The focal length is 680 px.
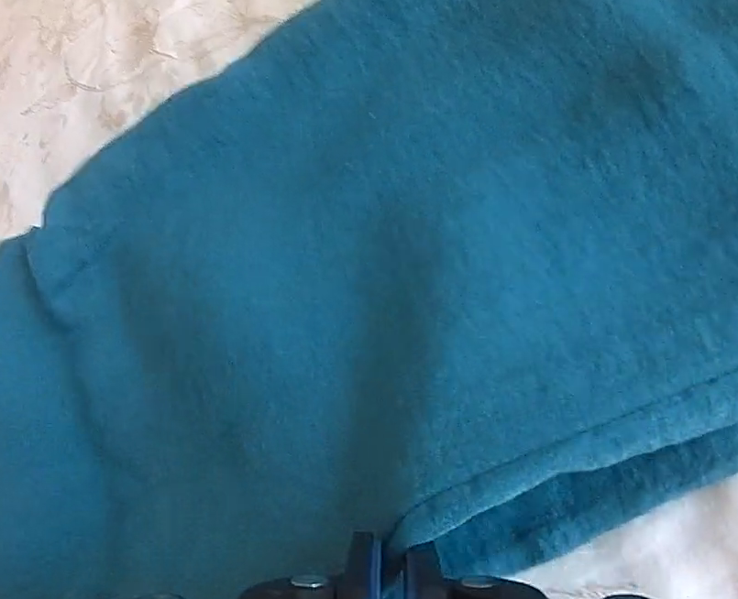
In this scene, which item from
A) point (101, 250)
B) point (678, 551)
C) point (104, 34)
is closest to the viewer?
point (678, 551)

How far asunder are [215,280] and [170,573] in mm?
109

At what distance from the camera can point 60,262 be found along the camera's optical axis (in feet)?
0.992

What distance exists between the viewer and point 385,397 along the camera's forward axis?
0.657 feet

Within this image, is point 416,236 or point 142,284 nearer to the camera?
point 416,236

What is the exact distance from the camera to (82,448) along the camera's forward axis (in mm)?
272

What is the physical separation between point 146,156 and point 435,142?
0.457ft

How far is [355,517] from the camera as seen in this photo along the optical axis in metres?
0.179

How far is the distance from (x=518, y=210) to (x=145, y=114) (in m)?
0.191

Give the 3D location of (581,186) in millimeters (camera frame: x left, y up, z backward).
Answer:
(-62, 34, -192)

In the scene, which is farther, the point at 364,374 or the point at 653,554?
the point at 364,374

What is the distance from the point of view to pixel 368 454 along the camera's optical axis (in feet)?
0.622

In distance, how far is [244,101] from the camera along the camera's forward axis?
0.274 m

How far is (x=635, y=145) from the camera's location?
186mm

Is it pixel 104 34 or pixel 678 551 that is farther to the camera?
pixel 104 34

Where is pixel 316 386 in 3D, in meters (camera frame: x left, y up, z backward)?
(0.017, -0.028, -0.220)

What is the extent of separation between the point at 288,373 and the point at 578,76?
136 millimetres

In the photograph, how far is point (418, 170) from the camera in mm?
223

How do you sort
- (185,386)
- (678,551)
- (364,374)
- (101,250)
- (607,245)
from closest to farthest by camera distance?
(678,551) → (607,245) → (364,374) → (185,386) → (101,250)

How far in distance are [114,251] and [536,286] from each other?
190mm

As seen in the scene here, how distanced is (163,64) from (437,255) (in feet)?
0.708

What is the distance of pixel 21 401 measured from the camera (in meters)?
0.285

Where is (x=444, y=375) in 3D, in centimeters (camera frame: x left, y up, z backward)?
(-2.1, -2.1, -19.2)
